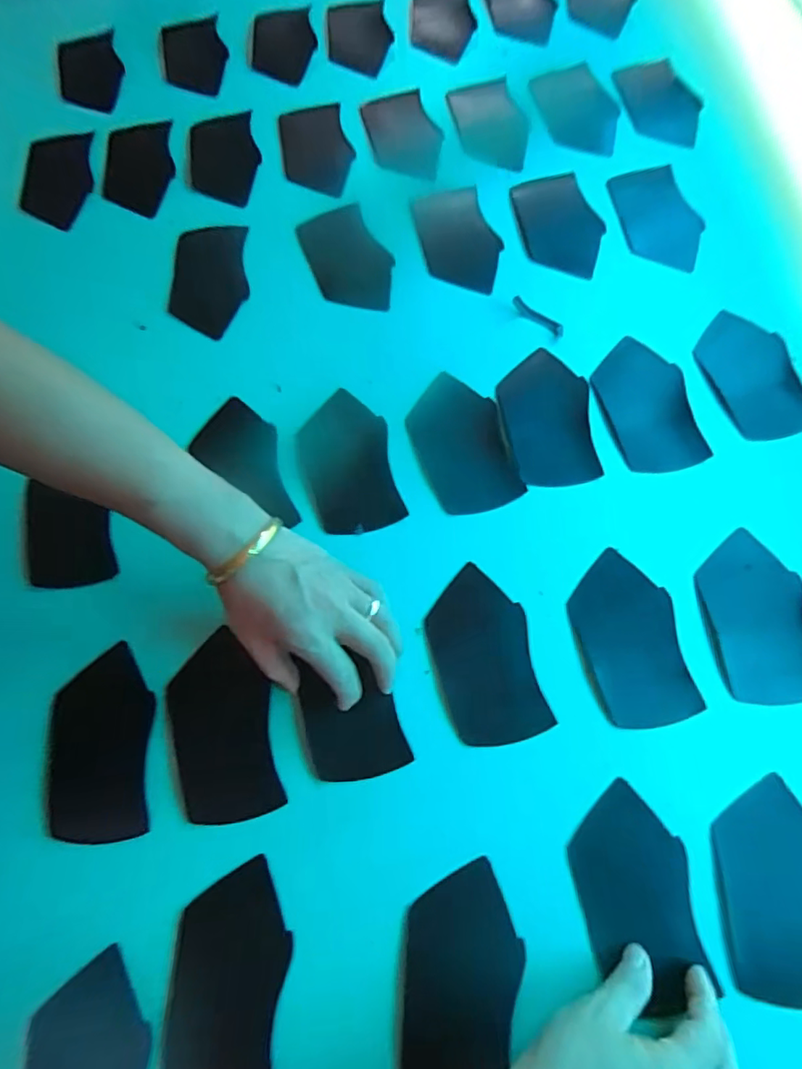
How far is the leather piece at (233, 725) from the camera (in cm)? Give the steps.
Opposite edges: (220, 628), (248, 820)
Physical size ≈ 14.3 cm
Apparent size = √((248 - 220)² + (820 - 628)²) = 194 px
Focal length ≈ 560 px
Distance = focal length · physical size / apparent size = 560 · 14.3 / 194 = 41.3 cm
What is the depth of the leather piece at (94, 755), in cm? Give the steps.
Opposite edges: (112, 647), (99, 845)
Physical size ≈ 14.4 cm
Apparent size = √((112 - 99)² + (845 - 647)²) = 198 px
Distance = focal length · physical size / apparent size = 560 · 14.4 / 198 = 40.7 cm
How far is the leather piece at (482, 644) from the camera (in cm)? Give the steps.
Opposite edges: (467, 563), (519, 742)
Physical size ≈ 14.1 cm
Apparent size = √((519 - 467)² + (742 - 563)²) = 186 px
Distance = focal length · physical size / apparent size = 560 · 14.1 / 186 = 42.5 cm
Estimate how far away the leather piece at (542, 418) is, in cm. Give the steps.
Opposite edges: (537, 350), (569, 486)
Physical size ≈ 12.3 cm
Apparent size = √((569 - 537)² + (486 - 350)²) = 140 px
Distance = focal length · physical size / apparent size = 560 · 12.3 / 140 = 49.2 cm
